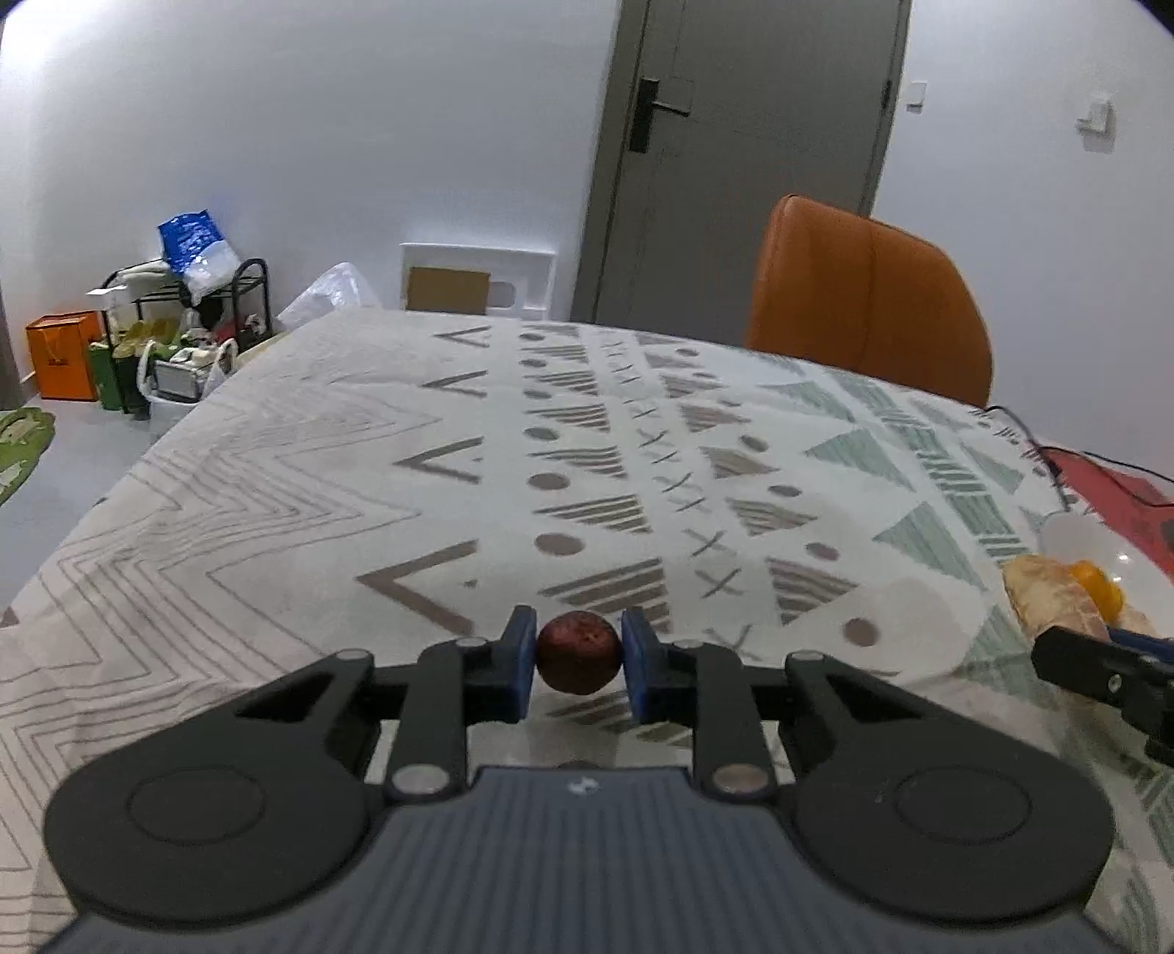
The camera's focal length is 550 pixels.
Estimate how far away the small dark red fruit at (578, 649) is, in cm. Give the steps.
True size ≈ 2.1 cm
Edge pixels: (578, 610), (578, 694)
Size in the image = 694 - 610 = 84 px
Depth = focal length * true size / size in the image = 550 * 2.1 / 84 = 13.8 cm
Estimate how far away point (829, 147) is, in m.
1.301
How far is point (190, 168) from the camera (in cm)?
118.2
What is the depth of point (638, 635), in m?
0.121
